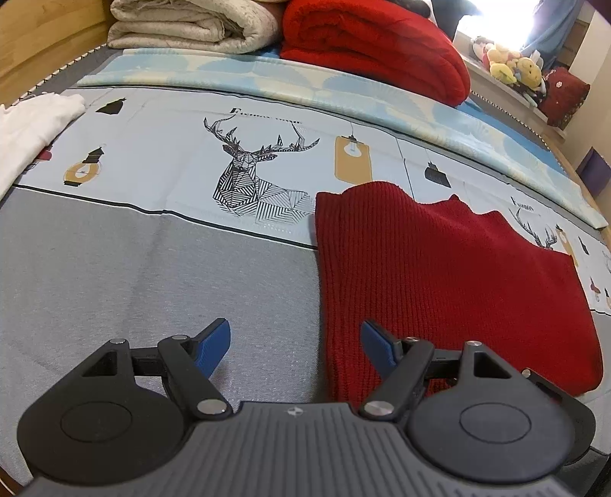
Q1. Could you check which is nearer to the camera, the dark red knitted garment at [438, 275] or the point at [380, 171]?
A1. the dark red knitted garment at [438, 275]

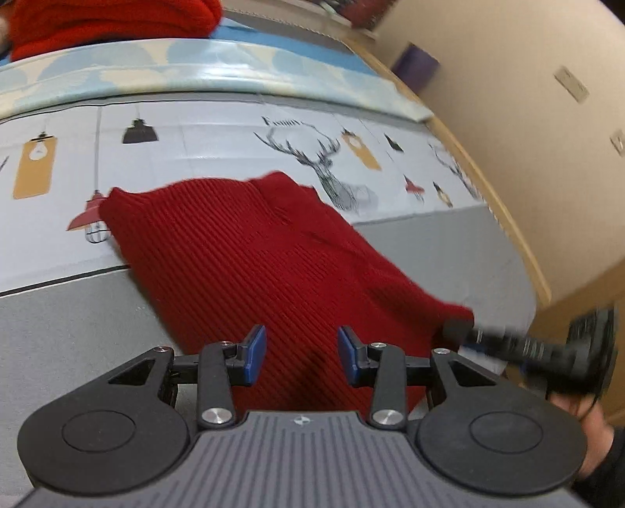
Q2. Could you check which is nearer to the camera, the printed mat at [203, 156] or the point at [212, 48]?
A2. the printed mat at [203, 156]

